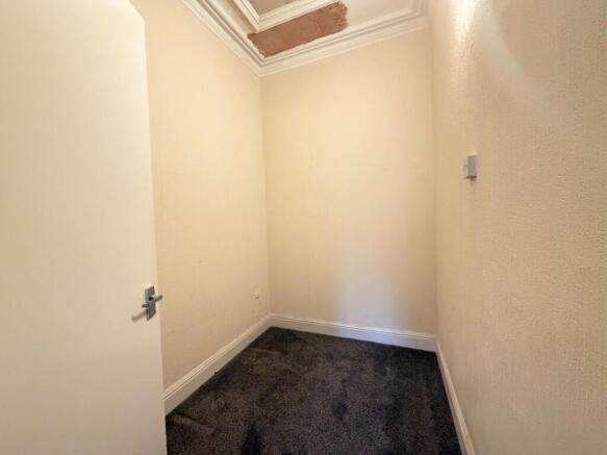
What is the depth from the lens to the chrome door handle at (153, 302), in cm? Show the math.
Edge pixels: (153, 285), (148, 320)
Real size across the line of sight ≈ 11.8 cm
Size in pixels = √((153 - 148)² + (320 - 285)²) = 35 px
Focal length ≈ 250 px
Distance = focal length × real size / size in pixels = 250 × 11.8 / 35 = 84.3 cm
